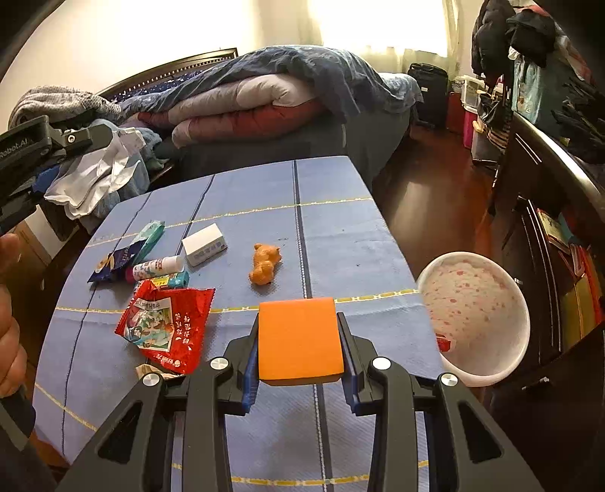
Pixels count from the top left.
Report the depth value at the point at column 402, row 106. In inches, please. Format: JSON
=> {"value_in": 38.5}
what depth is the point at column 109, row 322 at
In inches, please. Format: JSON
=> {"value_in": 8.6}
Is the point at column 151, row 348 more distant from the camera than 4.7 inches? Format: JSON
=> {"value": true}
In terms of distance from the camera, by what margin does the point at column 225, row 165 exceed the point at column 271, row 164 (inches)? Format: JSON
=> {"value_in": 8.4}
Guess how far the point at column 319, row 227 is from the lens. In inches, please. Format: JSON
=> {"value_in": 11.0}
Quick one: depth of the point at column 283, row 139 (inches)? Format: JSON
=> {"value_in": 19.6}
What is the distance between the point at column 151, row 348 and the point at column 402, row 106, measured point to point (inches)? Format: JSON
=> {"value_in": 55.9}
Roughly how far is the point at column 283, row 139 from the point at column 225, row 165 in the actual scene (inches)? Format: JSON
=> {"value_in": 9.0}
